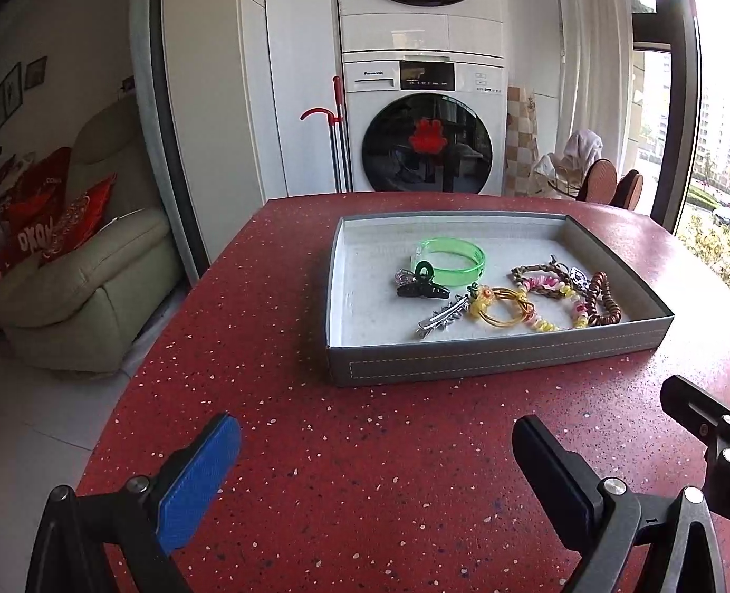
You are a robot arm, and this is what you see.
The 3D distance between the point at (x=386, y=56) and the point at (x=367, y=438) comes to 1.178 m.
The camera's distance to the point at (x=386, y=56) is greater than its distance to the point at (x=189, y=420) by 0.715 m.
The distance from the camera to the point at (x=596, y=291) comes out to 0.233 m.
